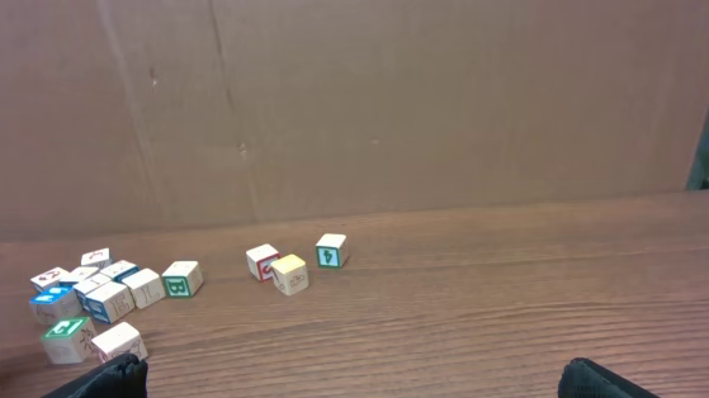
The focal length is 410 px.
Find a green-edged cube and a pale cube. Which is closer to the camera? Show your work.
Green-edged cube: at (332, 245), depth ≈ 49.0 cm
Pale cube: at (118, 341), depth ≈ 36.0 cm
Compare the depths: 36.0 < 49.0
Closer to the camera: pale cube
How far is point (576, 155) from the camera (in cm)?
60.0
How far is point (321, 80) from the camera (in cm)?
55.2
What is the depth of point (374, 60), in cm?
54.1
